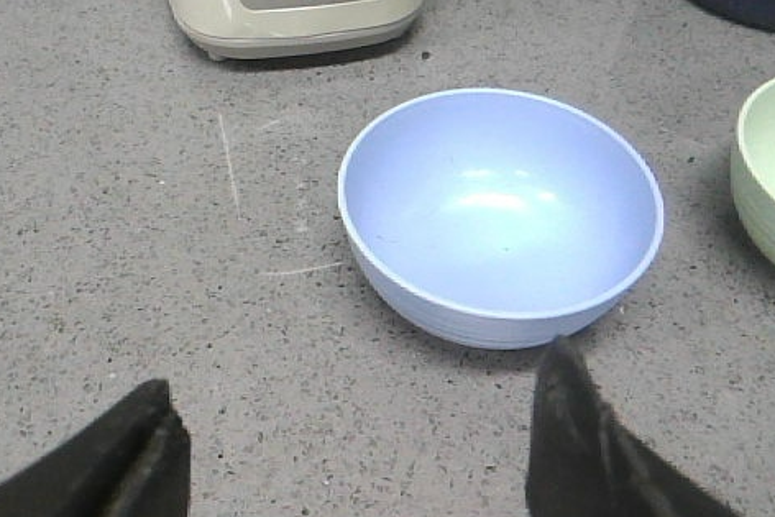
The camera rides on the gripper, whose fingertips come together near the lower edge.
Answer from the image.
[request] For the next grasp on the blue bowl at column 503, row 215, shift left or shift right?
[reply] right
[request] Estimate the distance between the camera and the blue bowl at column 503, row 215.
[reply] 38.7 centimetres
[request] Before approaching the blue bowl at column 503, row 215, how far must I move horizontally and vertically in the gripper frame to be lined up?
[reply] right: 6.5 centimetres; down: 4.2 centimetres
